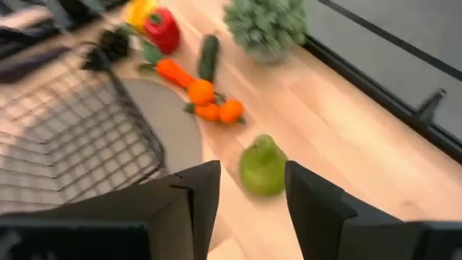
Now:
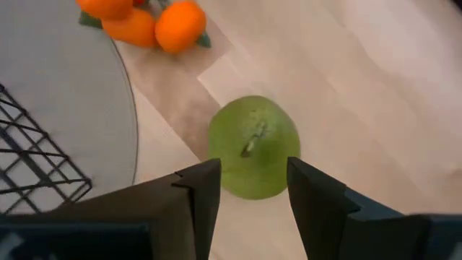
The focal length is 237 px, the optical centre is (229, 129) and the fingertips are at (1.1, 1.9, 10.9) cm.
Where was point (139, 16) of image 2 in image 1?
[213, 105]
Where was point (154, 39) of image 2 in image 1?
[218, 117]
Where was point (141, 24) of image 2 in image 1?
[213, 109]
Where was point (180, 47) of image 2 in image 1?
[230, 120]
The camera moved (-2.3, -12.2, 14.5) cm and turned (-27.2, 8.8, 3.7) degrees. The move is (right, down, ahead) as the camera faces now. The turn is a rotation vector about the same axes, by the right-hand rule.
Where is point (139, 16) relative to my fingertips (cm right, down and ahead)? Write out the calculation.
In image 1: (213, 105)
Lens distortion: small
Corrected for the turn = (213, 105) rotated by (27.2, -8.8, -3.7) degrees = (162, -25)
Disparity in y = -25 - 16 = -41 px
Pixels from centre = -25 - 129 = -154 px
Depth = (focal length * move down - pixels from centre * move ahead) / disparity = (237 * (-12.2) - (-154) * 14.5) / (-41) = (-2891.4 - (-2233)) / (-41) = -658.4 / (-41) = 16.1 cm
Right of the camera ≈ -6.2 cm
Down from the camera ≈ -7.8 cm
From the fingertips = (right, down, depth) - fingertips = (-6.2, -7.8, 16.1) - (1.1, 1.9, 10.9) = (-7.3, -9.7, 5.2) cm
Between the fingers? no
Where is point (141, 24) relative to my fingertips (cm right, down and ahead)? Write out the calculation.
In image 1: (213, 109)
Lens distortion: small
Corrected for the turn = (213, 109) rotated by (27.2, -8.8, -3.7) degrees = (163, -19)
Disparity in y = -19 - 24 = -43 px
Pixels from centre = -19 - 129 = -148 px
Depth = (focal length * move down - pixels from centre * move ahead) / disparity = (237 * (-12.2) - (-148) * 14.5) / (-43) = (-2891.4 - (-2146)) / (-43) = -745.4 / (-43) = 17.3 cm
Right of the camera = (x - centre x) * depth / focal length = (141 - 229) * 17.3 / 237 = -6.4 cm
Down from the camera = (y - centre y) * depth / focal length = (24 - 129) * 17.3 / 237 = -7.7 cm
From the fingertips = (right, down, depth) - fingertips = (-6.4, -7.7, 17.3) - (1.1, 1.9, 10.9) = (-7.5, -9.6, 6.4) cm
Between the fingers? no
